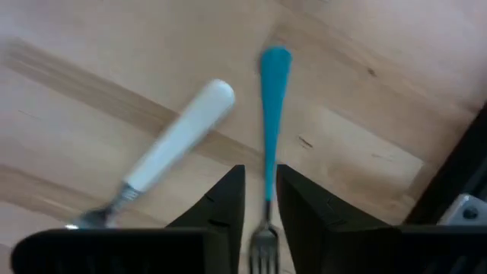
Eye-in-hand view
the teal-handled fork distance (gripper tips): 7.3 cm
